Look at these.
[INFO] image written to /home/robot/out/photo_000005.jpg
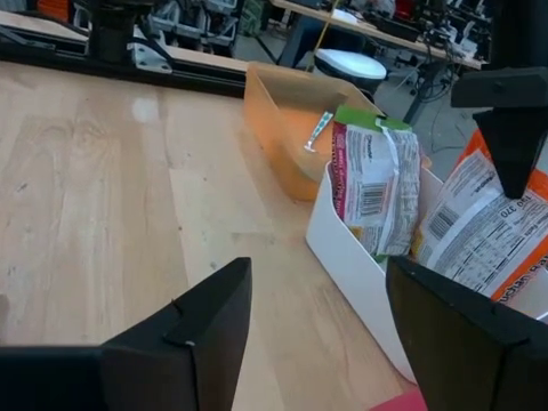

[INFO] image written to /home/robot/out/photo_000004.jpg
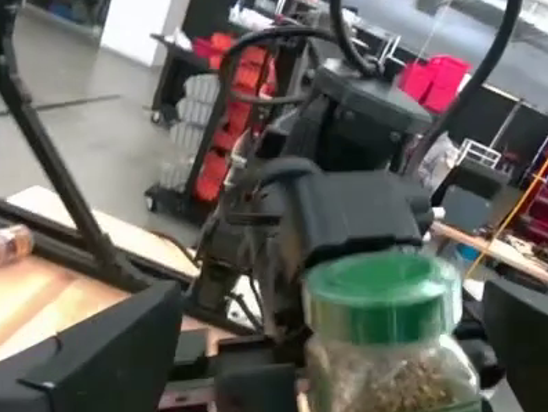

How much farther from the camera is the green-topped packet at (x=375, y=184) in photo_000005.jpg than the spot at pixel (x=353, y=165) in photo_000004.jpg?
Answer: 10.3 cm.
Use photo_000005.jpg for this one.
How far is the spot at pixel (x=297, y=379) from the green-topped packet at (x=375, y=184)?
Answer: Approximately 17.6 cm.
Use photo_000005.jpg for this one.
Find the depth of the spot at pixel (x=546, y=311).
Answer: Approximately 27.7 cm.
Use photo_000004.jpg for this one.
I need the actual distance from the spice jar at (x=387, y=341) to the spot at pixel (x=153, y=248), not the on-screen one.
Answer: Approximately 65.7 cm.
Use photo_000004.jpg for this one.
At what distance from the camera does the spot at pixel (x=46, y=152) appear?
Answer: Approximately 56.6 cm.
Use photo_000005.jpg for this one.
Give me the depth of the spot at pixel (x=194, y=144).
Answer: Approximately 44.7 cm.
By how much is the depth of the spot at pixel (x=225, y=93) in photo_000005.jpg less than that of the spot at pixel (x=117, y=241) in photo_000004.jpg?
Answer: 11.8 cm.
